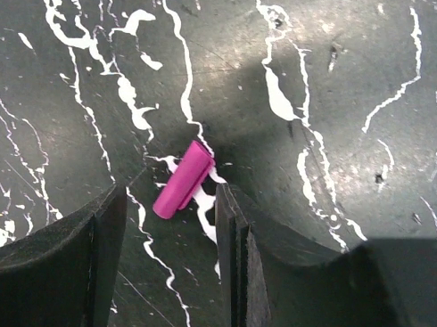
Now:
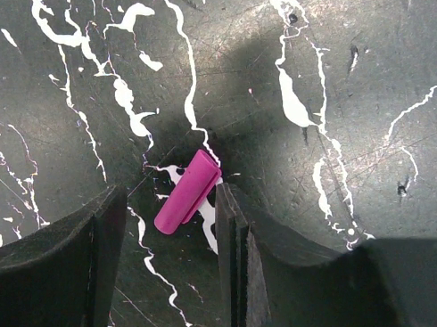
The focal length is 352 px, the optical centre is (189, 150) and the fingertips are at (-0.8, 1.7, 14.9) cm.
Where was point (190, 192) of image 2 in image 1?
[186, 180]
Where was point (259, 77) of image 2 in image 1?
[247, 75]
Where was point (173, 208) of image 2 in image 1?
[170, 195]
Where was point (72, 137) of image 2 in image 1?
[80, 130]
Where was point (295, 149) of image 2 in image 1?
[281, 140]
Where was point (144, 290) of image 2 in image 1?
[143, 274]
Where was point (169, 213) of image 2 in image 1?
[167, 200]
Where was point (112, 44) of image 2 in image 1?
[117, 46]
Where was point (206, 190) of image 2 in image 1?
[200, 178]
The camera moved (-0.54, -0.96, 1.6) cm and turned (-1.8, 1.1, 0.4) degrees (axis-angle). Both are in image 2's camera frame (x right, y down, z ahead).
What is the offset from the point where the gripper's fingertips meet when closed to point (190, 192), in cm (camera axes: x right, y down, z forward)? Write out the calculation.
Match in image 1: (186, 180)
Lens distortion: small
Corrected for the turn = (186, 180) rotated by (1.8, -1.1, -0.4) degrees = (179, 169)
Disparity in y = 169 - 192 = -23 px
Pixels from centre = 169 - 150 = 19 px
Depth = (focal length · move down - pixels from centre · move ahead) / disparity = (352 · (-0.96) - 19 · 1.6) / (-23) = (-337.92 - 30.4) / (-23) = -368.32 / (-23) = 16.0 cm
Right of the camera = (x - centre x) · depth / focal length = (190 - 189) · 16.0 / 352 = 0.0 cm
Down from the camera = (y - centre y) · depth / focal length = (192 - 150) · 16.0 / 352 = 1.9 cm
Offset = (right, down, depth) - fingertips = (0.0, 1.9, 16.0) - (-0.8, 1.7, 14.9) = (0.8, 0.2, 1.1) cm
Would closing now pinch that exact spot? yes
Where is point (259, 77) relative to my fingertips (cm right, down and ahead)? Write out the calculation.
Match in image 1: (247, 75)
Lens distortion: small
Corrected for the turn = (247, 75) rotated by (1.8, -1.1, -0.4) degrees = (240, 63)
Disparity in x = 240 - 259 = -19 px
Pixels from centre = 240 - 189 = 51 px
Depth = (focal length · move right - pixels from centre · move ahead) / disparity = (352 · (-0.54) - 51 · 1.6) / (-19) = (-190.08 - 81.6) / (-19) = -271.68 / (-19) = 14.3 cm
Right of the camera = (x - centre x) · depth / focal length = (259 - 189) · 14.3 / 352 = 2.8 cm
Down from the camera = (y - centre y) · depth / focal length = (77 - 150) · 14.3 / 352 = -3.0 cm
Offset = (right, down, depth) - fingertips = (2.8, -3.0, 14.3) - (-0.8, 1.7, 14.9) = (3.6, -4.7, -0.6) cm
Would closing now pinch that exact spot? no
